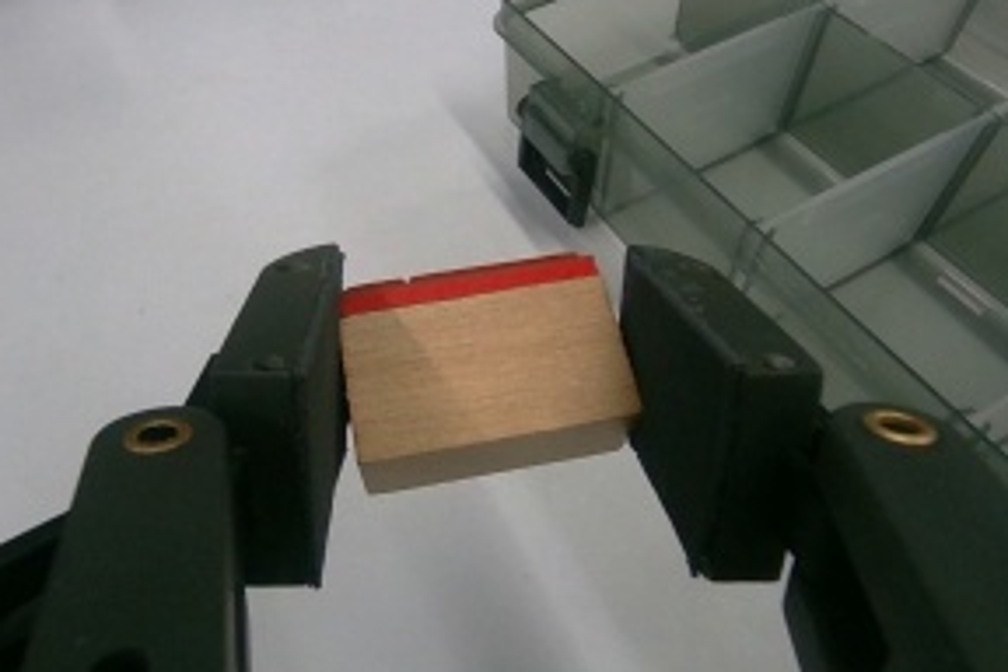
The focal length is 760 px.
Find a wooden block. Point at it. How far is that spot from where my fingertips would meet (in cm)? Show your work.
Where the fingertips would meet: pixel (489, 369), depth ≈ 11.2 cm
Wooden block: pixel (484, 351), depth ≈ 9.7 cm
Ahead = object depth - fingertip depth = 9.7 - 11.2 = -1.5 cm
Right of the fingertips ≈ -0.2 cm
Down from the fingertips ≈ -0.3 cm
Total distance = √(ahead² + right² + down²) = √((-1.5)² + (-0.2)² + (-0.3)²) = 1.5 cm
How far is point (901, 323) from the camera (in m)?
0.178
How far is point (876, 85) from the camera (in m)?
0.180
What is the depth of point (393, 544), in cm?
16.0
